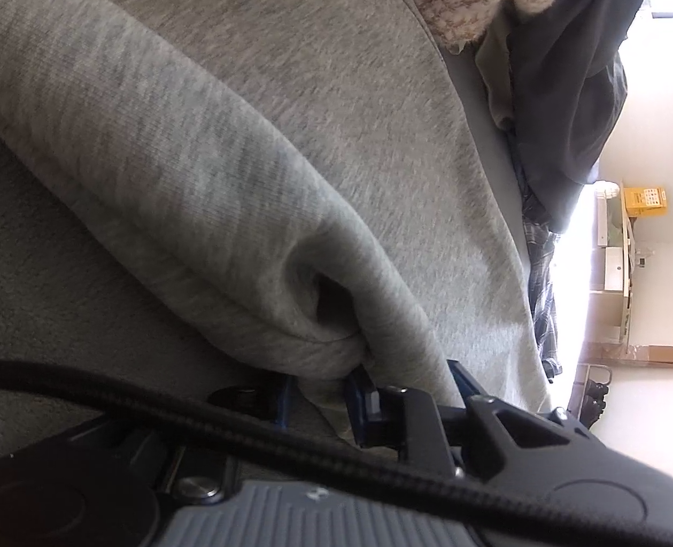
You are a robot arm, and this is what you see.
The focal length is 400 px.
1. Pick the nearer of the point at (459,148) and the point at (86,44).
The point at (86,44) is closest.
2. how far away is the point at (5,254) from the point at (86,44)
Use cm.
They're about 5.1 cm apart.
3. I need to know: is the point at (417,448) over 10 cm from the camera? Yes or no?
no
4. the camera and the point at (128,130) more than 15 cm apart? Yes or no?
no
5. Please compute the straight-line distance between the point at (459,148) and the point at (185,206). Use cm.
approx 19.4 cm
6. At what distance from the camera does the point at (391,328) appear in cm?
10.8 cm.
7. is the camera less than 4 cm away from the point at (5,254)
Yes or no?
no
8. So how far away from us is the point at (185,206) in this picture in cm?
Approximately 7.9 cm.
